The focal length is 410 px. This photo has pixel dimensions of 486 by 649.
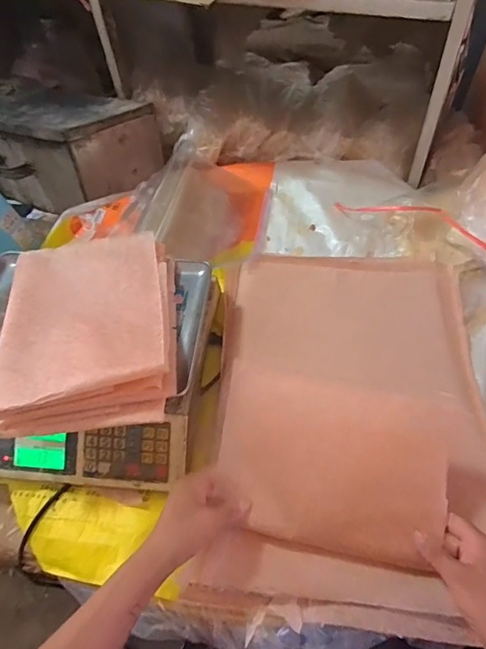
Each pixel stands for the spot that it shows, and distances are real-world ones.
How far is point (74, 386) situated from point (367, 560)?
36.7 cm

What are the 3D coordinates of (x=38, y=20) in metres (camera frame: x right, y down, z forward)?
(-0.593, -0.887, 1.210)

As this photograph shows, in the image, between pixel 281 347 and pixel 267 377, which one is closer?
pixel 267 377

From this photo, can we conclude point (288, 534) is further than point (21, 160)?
No

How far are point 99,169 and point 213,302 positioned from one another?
0.48 metres

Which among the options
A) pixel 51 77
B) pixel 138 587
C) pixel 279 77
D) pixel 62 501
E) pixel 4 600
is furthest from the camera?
pixel 51 77

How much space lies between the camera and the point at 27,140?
920 millimetres

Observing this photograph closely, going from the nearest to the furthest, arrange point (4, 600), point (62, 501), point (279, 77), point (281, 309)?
point (62, 501)
point (281, 309)
point (4, 600)
point (279, 77)

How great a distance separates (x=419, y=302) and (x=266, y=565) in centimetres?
44.5

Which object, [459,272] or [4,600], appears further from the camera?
[4,600]

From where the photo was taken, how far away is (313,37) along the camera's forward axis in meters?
1.63

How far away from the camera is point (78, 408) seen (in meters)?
0.47

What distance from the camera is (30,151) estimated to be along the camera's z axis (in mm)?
938

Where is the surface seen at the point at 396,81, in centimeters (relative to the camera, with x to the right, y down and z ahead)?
(41.6, -65.4, 106.4)

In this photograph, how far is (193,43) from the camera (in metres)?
1.28

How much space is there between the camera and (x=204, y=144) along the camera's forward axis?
953mm

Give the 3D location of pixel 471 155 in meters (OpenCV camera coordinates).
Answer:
(0.487, -0.359, 0.832)

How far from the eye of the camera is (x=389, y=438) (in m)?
0.43

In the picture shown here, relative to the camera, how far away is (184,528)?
413mm

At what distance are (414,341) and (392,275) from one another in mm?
146

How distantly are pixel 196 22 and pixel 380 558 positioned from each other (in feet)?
4.70

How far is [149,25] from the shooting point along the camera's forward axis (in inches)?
47.63

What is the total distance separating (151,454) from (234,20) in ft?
3.96
